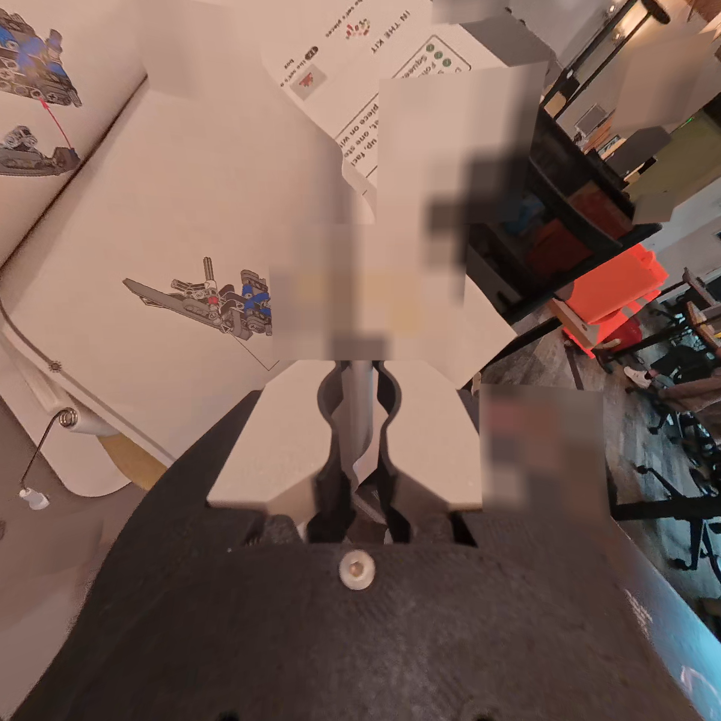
> Can you measure the spot at pixel (589, 85) to the spot at pixel (156, 453)? (Unit: mm) Spell it out.
Five thousand three hundred eleven millimetres
> Can you measure the spot at pixel (594, 192) to the spot at pixel (303, 89)? (Unit: mm) Spell it out.
Eight hundred eleven millimetres
> Can you measure the spot at pixel (545, 578) to the spot at pixel (56, 482)? (Unit: mm) Spell it out.
Three hundred eighty-nine millimetres
> the depth at the spot at pixel (594, 192)? (Unit: mm) Spell it out.
Seven hundred millimetres
> Would the spot at pixel (303, 89) be more than 320 millimetres from the camera in this shot? Write 1 for yes and 0 for no.
0
> What's the distance from my viewpoint to the spot at pixel (426, 393)? (Unit: mm) Spell it out.
Ninety-four millimetres
